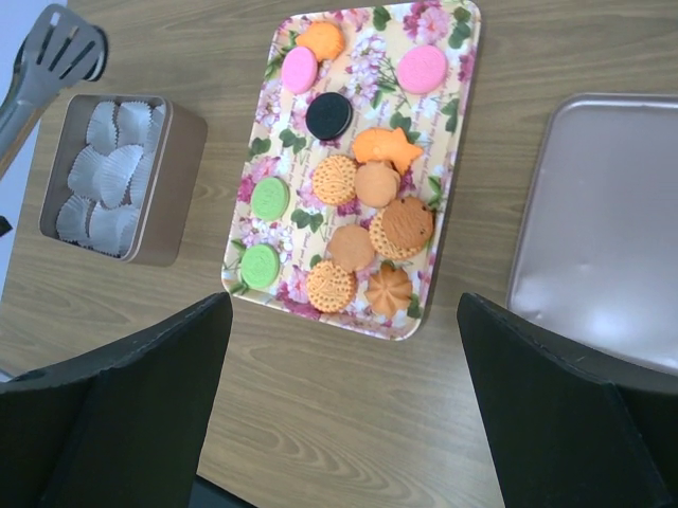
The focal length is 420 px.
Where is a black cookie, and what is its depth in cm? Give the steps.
Position in the image: (331, 111)
Edges: (311, 133), (347, 98)
Size in pixels = sqrt((347 - 311)^2 + (133 - 98)^2) = 50 px
Real size: about 4.6 cm
Depth = focal length * real size / size in pixels = 420 * 4.6 / 50 = 38.6 cm
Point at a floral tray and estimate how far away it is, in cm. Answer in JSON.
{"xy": [379, 34], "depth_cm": 39.3}
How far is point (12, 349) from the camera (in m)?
0.601
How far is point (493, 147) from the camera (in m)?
0.339
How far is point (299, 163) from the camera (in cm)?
41.3
